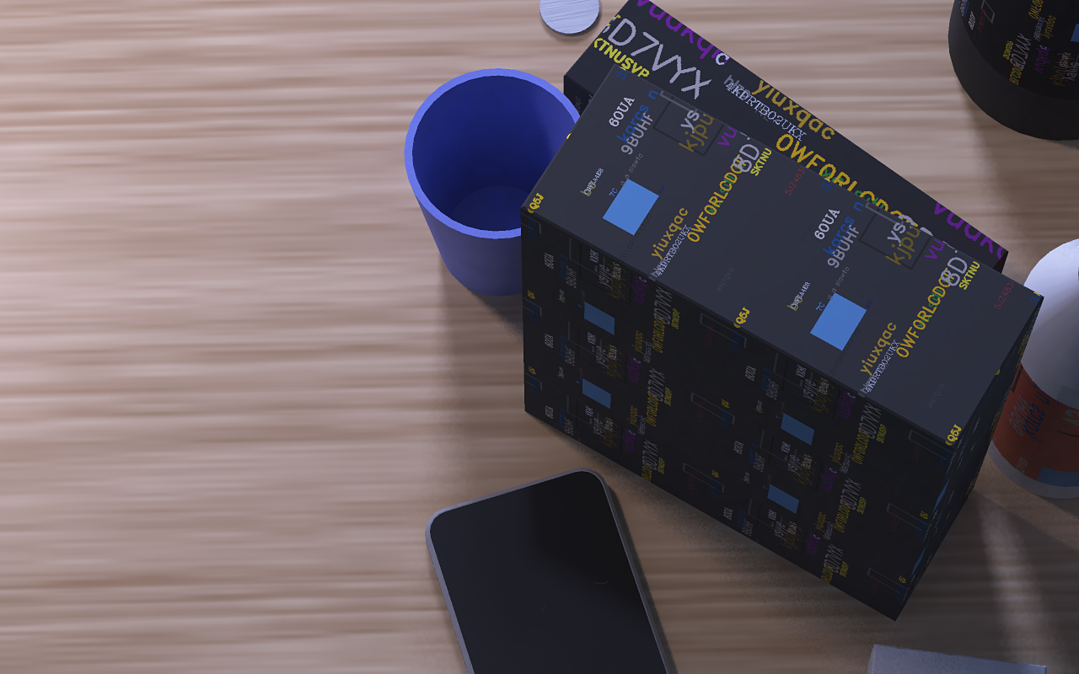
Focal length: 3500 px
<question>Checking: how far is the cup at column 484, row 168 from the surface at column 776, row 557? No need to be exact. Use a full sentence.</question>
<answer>The direct distance between the cup at column 484, row 168 and the surface at column 776, row 557 works out to 0.2m.</answer>
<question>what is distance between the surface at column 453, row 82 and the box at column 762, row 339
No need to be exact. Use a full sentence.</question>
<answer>The surface at column 453, row 82 and the box at column 762, row 339 are 0.2m apart.</answer>
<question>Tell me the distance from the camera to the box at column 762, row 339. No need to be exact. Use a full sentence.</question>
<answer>Relative to the camera, the box at column 762, row 339 sits at a depth of 1.2m.</answer>
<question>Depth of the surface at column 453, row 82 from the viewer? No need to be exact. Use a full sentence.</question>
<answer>Relative to the camera, the surface at column 453, row 82 sits at a depth of 1.3m.</answer>
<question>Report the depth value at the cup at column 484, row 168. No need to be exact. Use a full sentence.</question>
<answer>The camera's distance to the cup at column 484, row 168 comes out to 1.4m.</answer>
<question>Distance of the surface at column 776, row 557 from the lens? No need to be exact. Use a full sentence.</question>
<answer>Along the camera's viewing axis, the surface at column 776, row 557 is 1.3m out.</answer>
